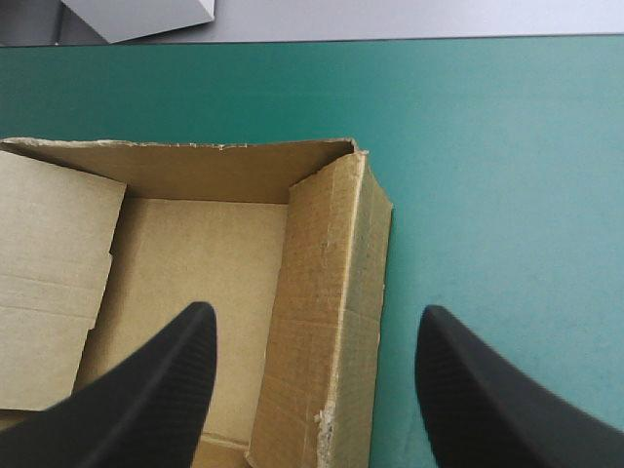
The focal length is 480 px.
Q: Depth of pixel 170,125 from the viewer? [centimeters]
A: 44.5 centimeters
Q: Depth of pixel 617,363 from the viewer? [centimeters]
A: 28.5 centimeters
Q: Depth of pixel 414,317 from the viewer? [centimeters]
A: 32.7 centimeters
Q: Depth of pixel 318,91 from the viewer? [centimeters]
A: 41.1 centimeters
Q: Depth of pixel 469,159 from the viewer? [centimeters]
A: 35.3 centimeters
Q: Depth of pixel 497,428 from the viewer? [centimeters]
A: 7.5 centimeters
